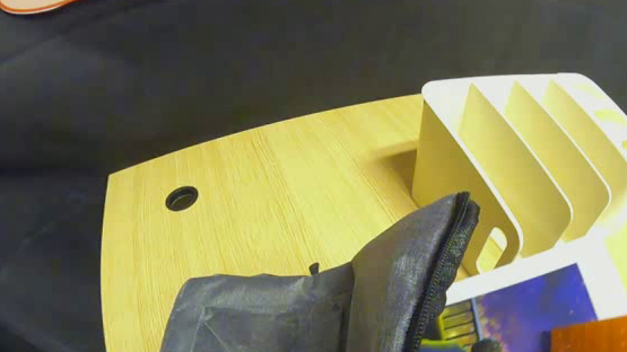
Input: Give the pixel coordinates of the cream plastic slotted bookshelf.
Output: x=524, y=152
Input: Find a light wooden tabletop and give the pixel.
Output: x=253, y=198
